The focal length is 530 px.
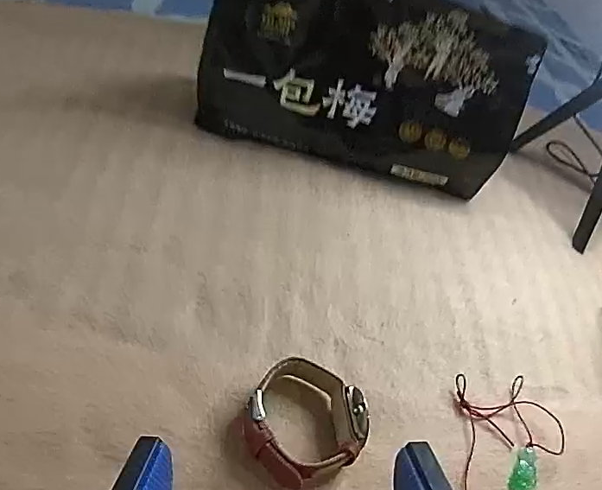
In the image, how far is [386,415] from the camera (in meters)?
0.27

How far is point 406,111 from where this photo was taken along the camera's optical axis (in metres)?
0.37

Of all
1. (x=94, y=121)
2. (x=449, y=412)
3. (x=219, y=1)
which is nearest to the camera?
(x=449, y=412)

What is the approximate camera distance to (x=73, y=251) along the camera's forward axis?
28.5 centimetres

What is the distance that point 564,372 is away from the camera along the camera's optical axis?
322 millimetres

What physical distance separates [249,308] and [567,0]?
1.75 metres

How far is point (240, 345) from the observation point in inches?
10.77

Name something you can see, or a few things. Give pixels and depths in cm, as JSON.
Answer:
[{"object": "black snack bag", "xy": [364, 73], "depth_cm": 36.2}, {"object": "brown-strap watch", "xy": [307, 432], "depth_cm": 24.9}]

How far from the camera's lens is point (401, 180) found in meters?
0.41

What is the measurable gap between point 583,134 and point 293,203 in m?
0.46

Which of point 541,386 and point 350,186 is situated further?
point 350,186

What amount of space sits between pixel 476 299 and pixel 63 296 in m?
0.26

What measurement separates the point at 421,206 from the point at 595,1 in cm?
163.7

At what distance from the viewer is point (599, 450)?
28.4 centimetres

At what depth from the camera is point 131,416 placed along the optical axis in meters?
0.23

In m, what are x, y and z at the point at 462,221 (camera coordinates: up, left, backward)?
(0.020, -0.124, -0.398)

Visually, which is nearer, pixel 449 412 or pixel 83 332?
pixel 83 332

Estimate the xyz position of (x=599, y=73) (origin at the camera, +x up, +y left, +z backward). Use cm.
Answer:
(36.2, -59.7, -91.4)
